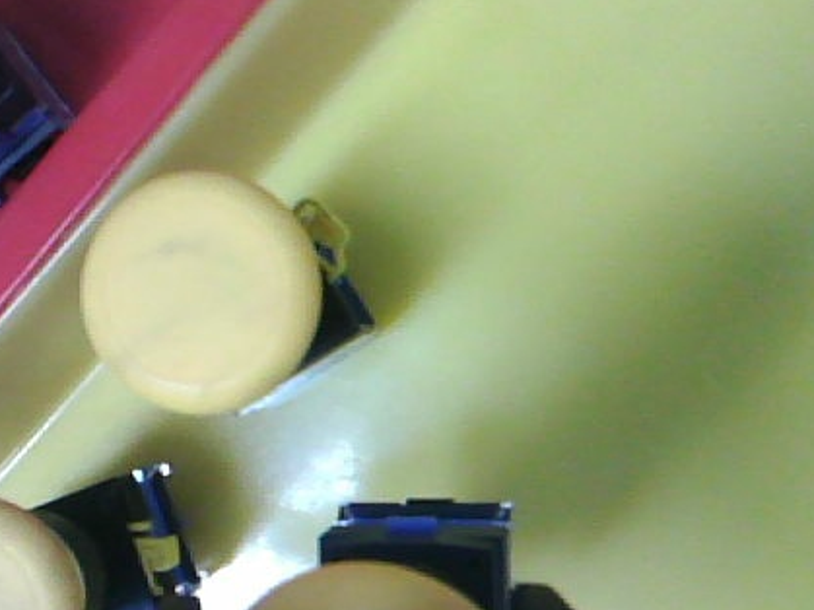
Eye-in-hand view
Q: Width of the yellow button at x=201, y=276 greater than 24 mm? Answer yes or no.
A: Yes
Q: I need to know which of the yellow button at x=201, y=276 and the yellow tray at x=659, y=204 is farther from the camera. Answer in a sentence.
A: It's the yellow tray.
